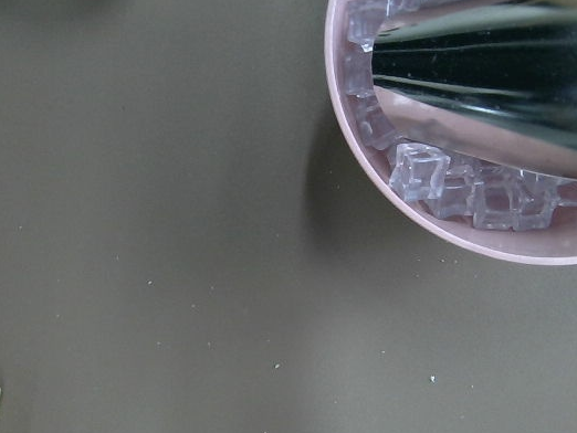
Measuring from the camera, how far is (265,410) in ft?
1.069

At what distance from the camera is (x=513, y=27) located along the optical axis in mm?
222

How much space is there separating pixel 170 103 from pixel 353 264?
0.518ft

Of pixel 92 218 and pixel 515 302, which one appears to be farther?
pixel 92 218

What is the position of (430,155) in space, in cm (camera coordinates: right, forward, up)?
(7.2, 25.7, 3.1)

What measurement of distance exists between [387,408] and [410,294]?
0.243 feet

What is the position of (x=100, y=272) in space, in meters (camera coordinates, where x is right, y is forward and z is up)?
(-0.123, 0.339, -0.037)

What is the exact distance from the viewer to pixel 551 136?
22.5 cm

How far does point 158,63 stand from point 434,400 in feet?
0.922

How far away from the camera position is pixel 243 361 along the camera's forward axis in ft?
1.078

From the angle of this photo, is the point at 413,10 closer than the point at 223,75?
Yes

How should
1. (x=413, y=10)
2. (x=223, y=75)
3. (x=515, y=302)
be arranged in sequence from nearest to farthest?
(x=413, y=10), (x=515, y=302), (x=223, y=75)

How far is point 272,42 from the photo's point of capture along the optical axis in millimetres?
335

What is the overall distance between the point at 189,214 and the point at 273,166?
6.3 cm

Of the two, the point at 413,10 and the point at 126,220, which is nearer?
the point at 413,10

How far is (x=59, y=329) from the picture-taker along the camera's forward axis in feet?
1.115

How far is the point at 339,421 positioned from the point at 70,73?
28.6 cm

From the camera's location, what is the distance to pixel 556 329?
0.312m

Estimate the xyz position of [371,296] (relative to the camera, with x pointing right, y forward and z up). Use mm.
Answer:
(53, 323, -51)

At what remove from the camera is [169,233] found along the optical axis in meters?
0.336

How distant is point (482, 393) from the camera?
31.4 cm

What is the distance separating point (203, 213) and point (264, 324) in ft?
0.268

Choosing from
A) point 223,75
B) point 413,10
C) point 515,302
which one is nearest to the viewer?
point 413,10
